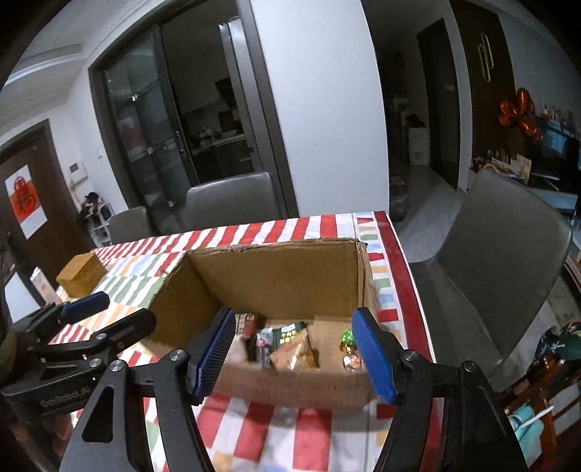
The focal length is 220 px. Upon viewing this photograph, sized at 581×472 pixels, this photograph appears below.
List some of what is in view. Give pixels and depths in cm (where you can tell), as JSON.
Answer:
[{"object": "open cardboard box", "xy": [275, 275], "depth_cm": 28.0}, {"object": "small woven brown box", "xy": [82, 277]}, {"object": "green-wrapped sweet", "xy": [348, 337]}]

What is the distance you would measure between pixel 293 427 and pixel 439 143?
332.4 centimetres

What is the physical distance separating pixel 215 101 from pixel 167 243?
3.313 m

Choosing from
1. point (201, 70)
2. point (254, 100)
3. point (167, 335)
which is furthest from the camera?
point (201, 70)

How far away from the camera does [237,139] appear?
3.018m

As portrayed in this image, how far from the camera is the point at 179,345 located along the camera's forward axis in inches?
9.64

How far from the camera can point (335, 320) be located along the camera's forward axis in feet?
1.026

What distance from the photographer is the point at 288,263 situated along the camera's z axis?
0.866 ft

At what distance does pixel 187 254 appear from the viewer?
0.282 m

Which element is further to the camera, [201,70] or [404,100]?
[404,100]

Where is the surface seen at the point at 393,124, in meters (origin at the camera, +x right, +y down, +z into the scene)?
(1.615, -2.033, 2.942)

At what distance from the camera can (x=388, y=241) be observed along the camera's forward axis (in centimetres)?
45.2

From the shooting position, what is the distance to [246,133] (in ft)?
4.616

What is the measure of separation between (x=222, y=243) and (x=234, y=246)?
1.061ft

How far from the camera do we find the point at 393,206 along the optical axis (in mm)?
1677

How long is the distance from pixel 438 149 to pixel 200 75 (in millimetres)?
3747

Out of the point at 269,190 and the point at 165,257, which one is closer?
the point at 165,257

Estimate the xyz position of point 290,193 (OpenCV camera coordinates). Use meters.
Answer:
(-0.022, -0.359, 1.385)
